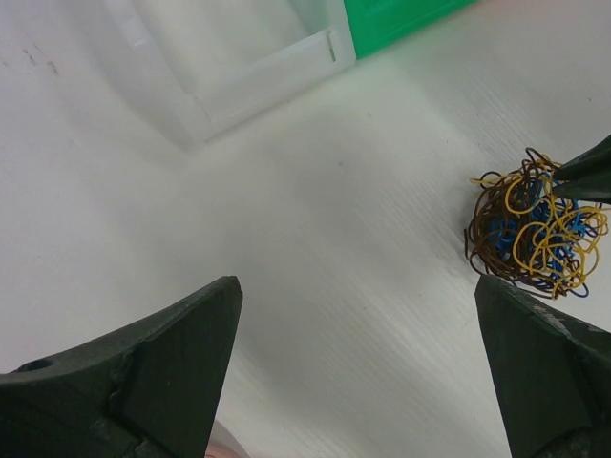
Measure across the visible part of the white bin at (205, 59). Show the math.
Real span ≈ 15.8 cm
Opposite edges: (105, 72), (336, 72)
Span in the image = 336 - 105 = 231 px
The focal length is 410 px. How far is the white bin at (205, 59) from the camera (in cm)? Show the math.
Distance = focal length * real span / span in the image = 410 * 15.8 / 231 = 28.0 cm
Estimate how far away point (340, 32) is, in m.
0.260
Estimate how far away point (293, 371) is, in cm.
28.1
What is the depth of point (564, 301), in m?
0.315
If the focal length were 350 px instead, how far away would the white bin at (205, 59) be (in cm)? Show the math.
Distance = focal length * real span / span in the image = 350 * 15.8 / 231 = 23.9 cm
